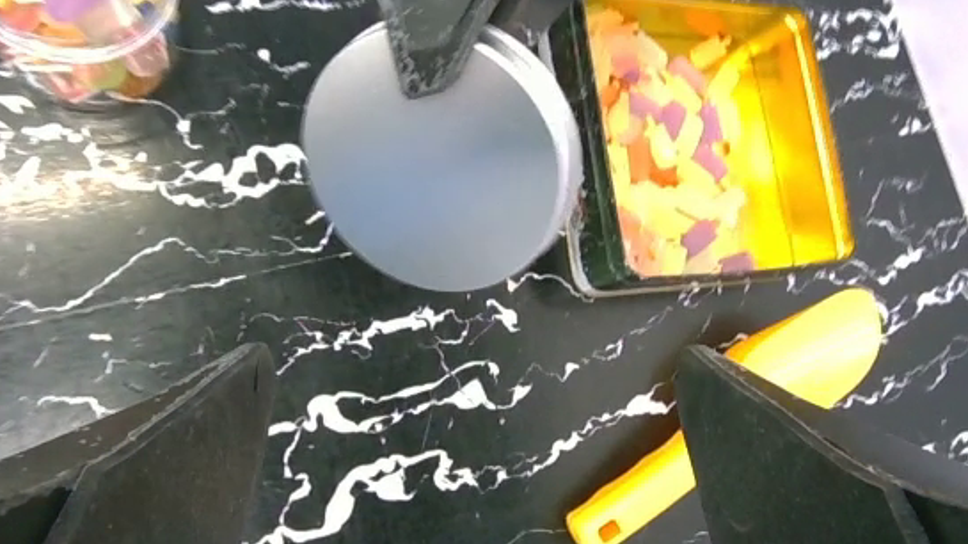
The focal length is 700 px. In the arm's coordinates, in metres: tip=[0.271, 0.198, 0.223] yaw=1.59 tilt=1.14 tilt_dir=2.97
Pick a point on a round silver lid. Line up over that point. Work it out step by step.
Round silver lid: pixel (448, 187)
Where the gripper would land: (312, 403)
Gap right in the image ≈ 0.013 m
Gap up in the image ≈ 0.058 m
Image right, in the arm's axes = (cos(yaw), sin(yaw)) = (cos(1.59), sin(1.59)) = (-0.019, 1.000)
Image up, in the arm's axes = (-sin(yaw), cos(yaw)) = (-1.000, -0.019)
Move = gap right · image right + gap up · image up = 0.013 · (-0.019, 1.000) + 0.058 · (-1.000, -0.019) = (-0.058, 0.012) m
New position = tip + move = (0.271, 0.198) + (-0.058, 0.012) = (0.213, 0.210) m
Length of the move = √((-0.058)² + 0.012²) = 0.059 m
Lined up already (within 0.02 m)? 0.059 ≥ 0.02, so no
